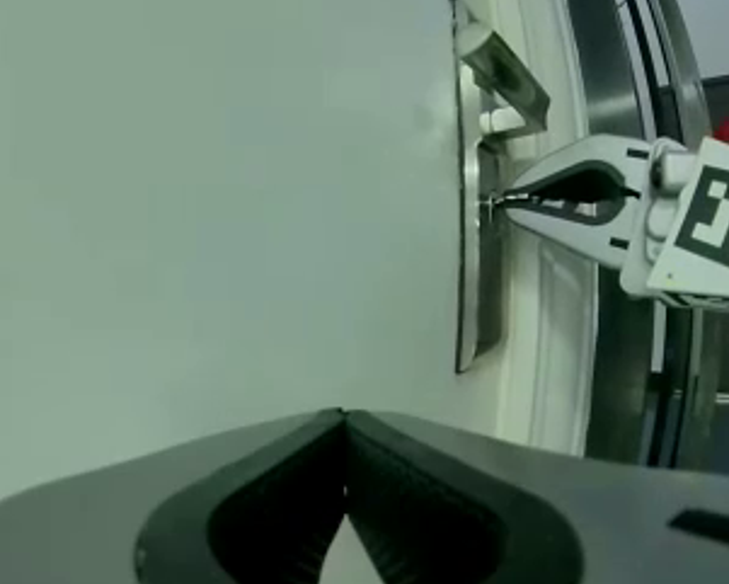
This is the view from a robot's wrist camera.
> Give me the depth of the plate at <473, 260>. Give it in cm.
27.7
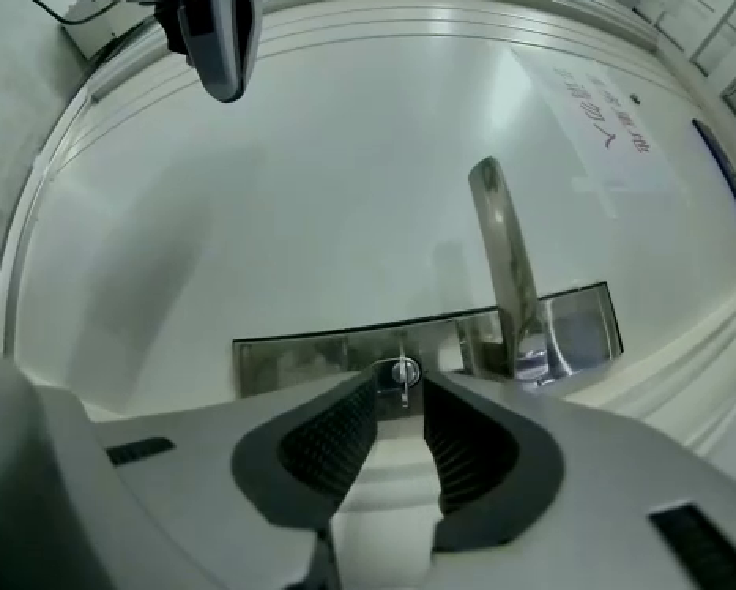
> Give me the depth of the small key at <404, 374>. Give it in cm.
16.1
